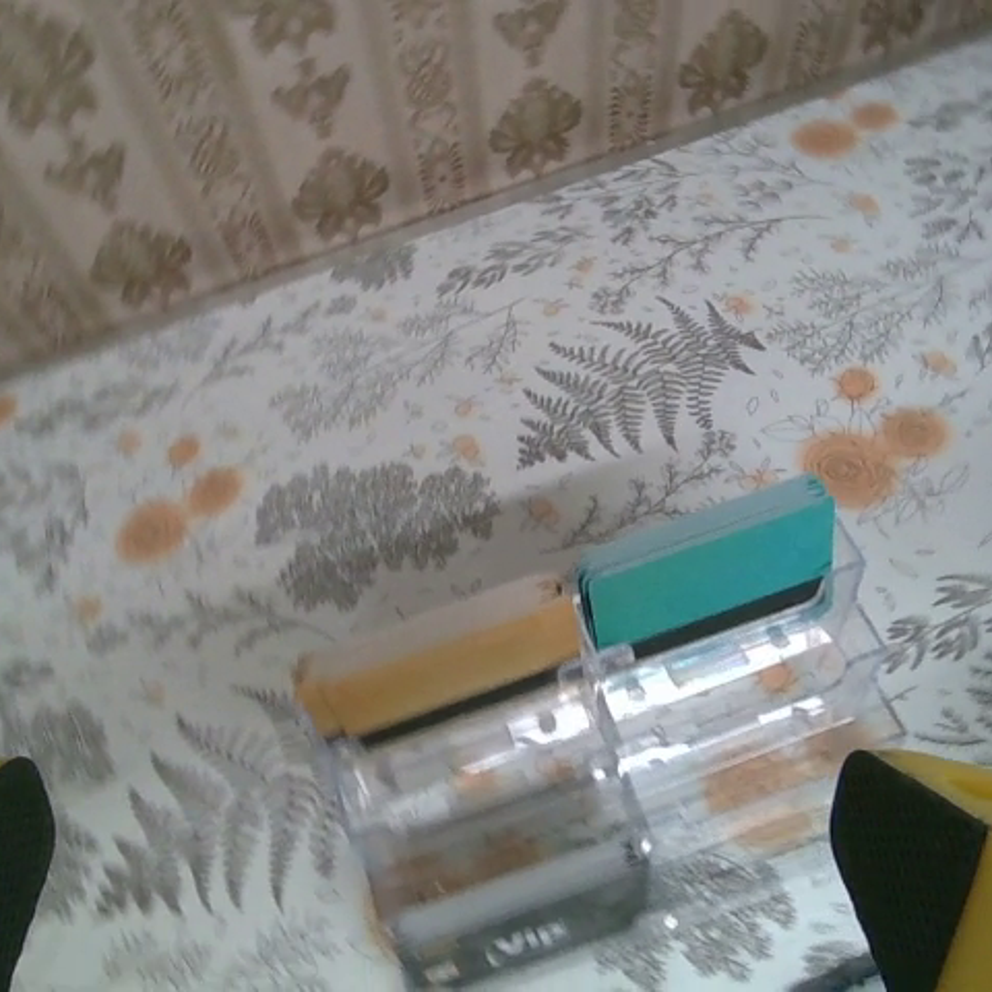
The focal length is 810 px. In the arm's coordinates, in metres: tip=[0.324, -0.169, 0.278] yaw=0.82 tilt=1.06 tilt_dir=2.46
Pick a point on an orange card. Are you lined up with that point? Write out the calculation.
Orange card: at (435, 666)
Where the gripper would land if lowered vertically: (518, 964)
Error right in the image: about -0.018 m
Error up in the image: about 0.079 m
Image right, in the arm's axes = (cos(yaw), sin(yaw)) = (cos(0.82), sin(0.82)) = (0.682, 0.731)
Image up, in the arm's axes = (-sin(yaw), cos(yaw)) = (-0.731, 0.682)
Move = error right * image right + error up * image up = -0.018 * (0.682, 0.731) + 0.079 * (-0.731, 0.682) = (-0.070, 0.041) m
New position = tip + move = (0.324, -0.169) + (-0.070, 0.041) = (0.254, -0.128) m
Distance to move = sqrt((-0.070)^2 + 0.041^2) = 0.081 m
Lined up (within 0.02 m)? 0.081 >= 0.02, so no
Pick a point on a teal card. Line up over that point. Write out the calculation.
Teal card: at (709, 569)
Where the gripper would land if lowered vertically: (518, 964)
Error right in the image: about 0.075 m
Error up in the image: about 0.107 m
Image right, in the arm's axes = (cos(yaw), sin(yaw)) = (cos(0.82), sin(0.82)) = (0.682, 0.731)
Image up, in the arm's axes = (-sin(yaw), cos(yaw)) = (-0.731, 0.682)
Move = error right * image right + error up * image up = 0.075 * (0.682, 0.731) + 0.107 * (-0.731, 0.682) = (-0.027, 0.128) m
New position = tip + move = (0.324, -0.169) + (-0.027, 0.128) = (0.297, -0.041) m
Distance to move = sqrt((-0.027)^2 + 0.128^2) = 0.131 m
Lined up already (within 0.02 m)? 0.131 >= 0.02, so no
